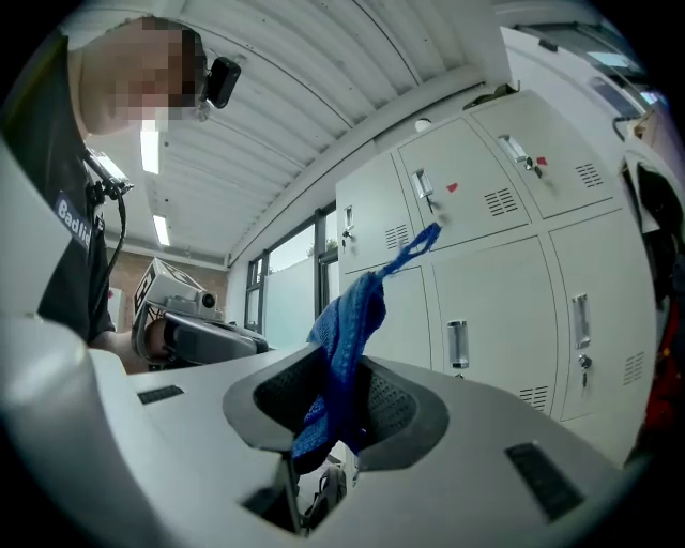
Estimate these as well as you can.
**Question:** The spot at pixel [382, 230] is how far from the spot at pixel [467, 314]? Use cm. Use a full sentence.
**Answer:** The distance of the spot at pixel [467, 314] from the spot at pixel [382, 230] is about 33.6 centimetres.

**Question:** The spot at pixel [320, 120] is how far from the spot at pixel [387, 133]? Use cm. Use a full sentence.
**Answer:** The distance of the spot at pixel [387, 133] from the spot at pixel [320, 120] is about 63.0 centimetres.

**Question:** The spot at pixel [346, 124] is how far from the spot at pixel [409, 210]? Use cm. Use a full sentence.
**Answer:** The distance of the spot at pixel [409, 210] from the spot at pixel [346, 124] is about 145.7 centimetres.

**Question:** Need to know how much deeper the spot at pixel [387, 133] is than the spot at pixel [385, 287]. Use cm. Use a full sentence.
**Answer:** The depth gap between the spot at pixel [385, 287] and the farther spot at pixel [387, 133] is 69.7 centimetres.

